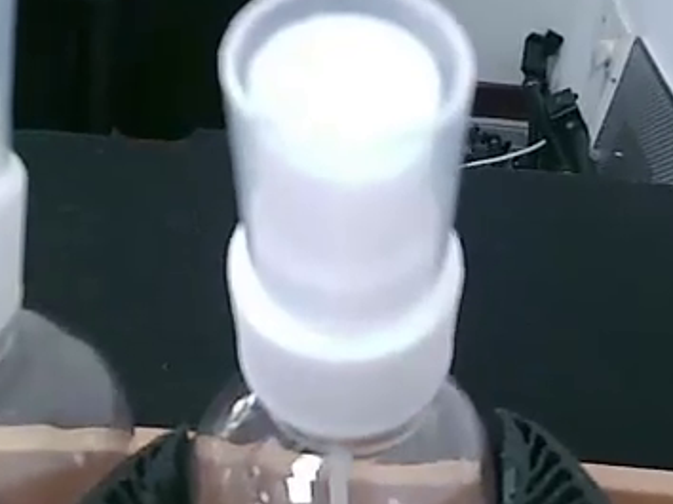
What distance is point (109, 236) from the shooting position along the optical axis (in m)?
0.269

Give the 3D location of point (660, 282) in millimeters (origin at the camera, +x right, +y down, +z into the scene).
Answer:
(103, 10, 270)

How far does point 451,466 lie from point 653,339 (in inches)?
6.24

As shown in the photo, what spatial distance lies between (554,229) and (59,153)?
166 millimetres

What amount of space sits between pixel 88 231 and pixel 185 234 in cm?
2.9

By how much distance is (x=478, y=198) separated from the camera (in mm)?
296

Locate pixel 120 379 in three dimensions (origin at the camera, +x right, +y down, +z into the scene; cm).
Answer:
(-5.7, 3.4, 23.1)

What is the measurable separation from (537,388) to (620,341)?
0.034 meters

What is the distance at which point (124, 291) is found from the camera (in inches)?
9.97

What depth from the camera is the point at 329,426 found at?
10.0 centimetres

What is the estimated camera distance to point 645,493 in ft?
0.513

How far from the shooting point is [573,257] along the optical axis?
0.276 metres

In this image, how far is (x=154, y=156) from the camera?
0.299 metres

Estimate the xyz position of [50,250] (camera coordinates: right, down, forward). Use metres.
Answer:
(-0.085, 0.000, 0.264)

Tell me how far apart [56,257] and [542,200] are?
15.9cm

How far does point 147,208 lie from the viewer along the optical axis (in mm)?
280

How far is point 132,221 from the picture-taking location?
27.5cm
